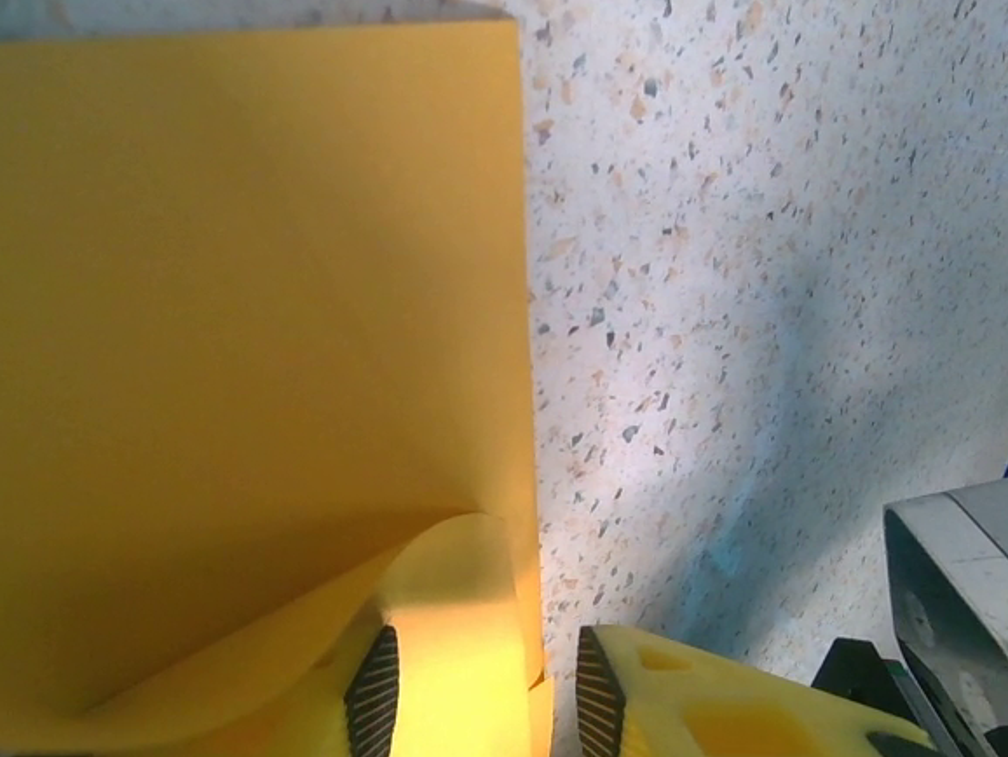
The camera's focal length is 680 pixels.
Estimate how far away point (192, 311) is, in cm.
6.0
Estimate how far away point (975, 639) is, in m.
0.099
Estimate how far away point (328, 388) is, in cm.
7.2
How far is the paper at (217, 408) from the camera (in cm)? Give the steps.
Physical span ≈ 6.3 cm
Opposite edges: (204, 36), (229, 717)
Span in the image = √((229 − 204)² + (717 − 36)²) = 681 px
Distance = focal length × physical span ÷ span in the image = 680 × 6.3 ÷ 681 = 6.3 cm
